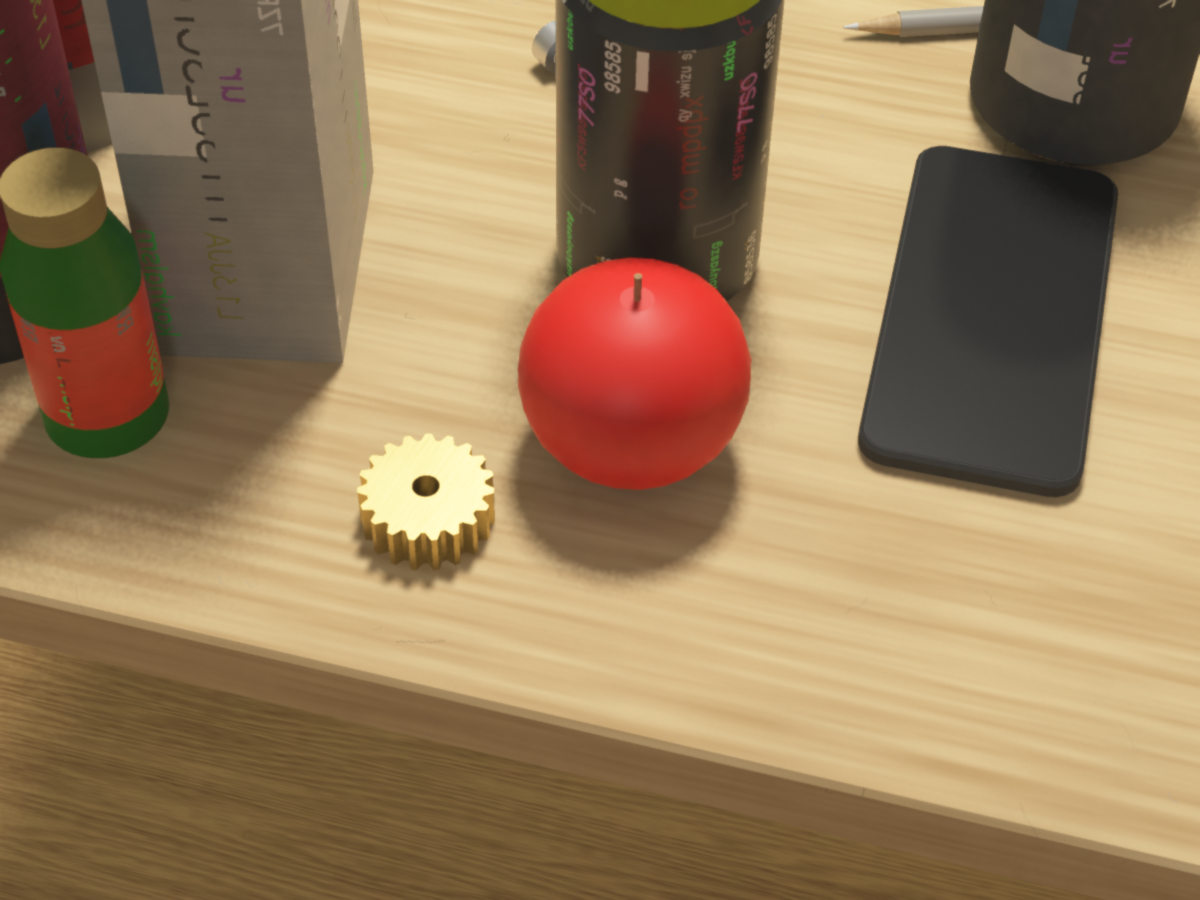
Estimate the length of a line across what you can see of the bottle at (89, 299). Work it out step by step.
Physical size ≈ 4.1 cm
Edges: (14, 320), (144, 285)
Apparent size = √((144 − 14)² + (320 − 285)²) = 135 px
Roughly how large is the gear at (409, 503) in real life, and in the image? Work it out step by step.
Physical size ≈ 4.3 cm
Edges: (359, 507), (493, 497)
Apparent size = √((493 − 359)² + (507 − 497)²) = 134 px
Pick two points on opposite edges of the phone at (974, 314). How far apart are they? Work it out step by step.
Physical size ≈ 7.4 cm
Edges: (887, 298), (1099, 339)
Apparent size = √((1099 − 887)² + (339 − 298)²) = 216 px
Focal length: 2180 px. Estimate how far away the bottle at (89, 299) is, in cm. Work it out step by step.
Distance = focal length × physical size ÷ apparent size = 2180 × 4.1 ÷ 135 = 66.2 cm
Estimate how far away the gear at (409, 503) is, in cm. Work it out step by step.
Distance = focal length × physical size ÷ apparent size = 2180 × 4.3 ÷ 134 = 70.0 cm
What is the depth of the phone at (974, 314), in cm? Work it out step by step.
Distance = focal length × physical size ÷ apparent size = 2180 × 7.4 ÷ 216 = 74.7 cm
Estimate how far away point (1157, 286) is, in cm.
78.0
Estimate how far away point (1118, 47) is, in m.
0.768
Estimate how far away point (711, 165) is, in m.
0.706
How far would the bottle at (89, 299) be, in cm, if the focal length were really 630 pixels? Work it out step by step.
Distance = focal length × physical size ÷ apparent size = 630 × 4.1 ÷ 135 = 19.1 cm
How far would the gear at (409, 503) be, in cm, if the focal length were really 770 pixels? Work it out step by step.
Distance = focal length × physical size ÷ apparent size = 770 × 4.3 ÷ 134 = 24.7 cm
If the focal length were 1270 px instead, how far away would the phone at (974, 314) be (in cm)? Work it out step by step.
Distance = focal length × physical size ÷ apparent size = 1270 × 7.4 ÷ 216 = 43.5 cm
